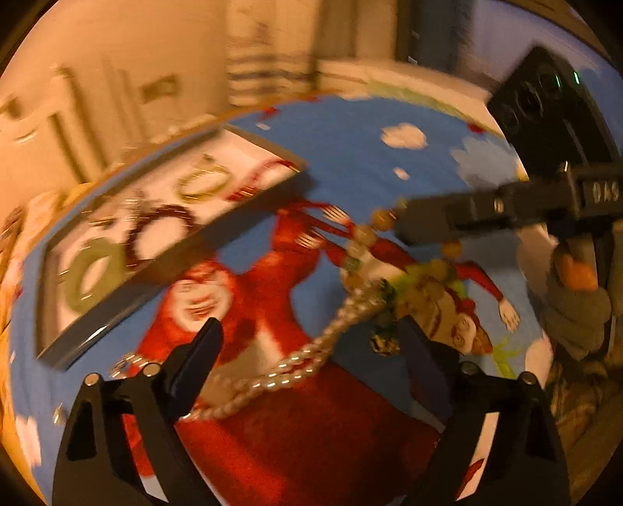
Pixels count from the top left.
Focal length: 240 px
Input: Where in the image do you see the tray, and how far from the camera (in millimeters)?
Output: 203,241, 156 mm
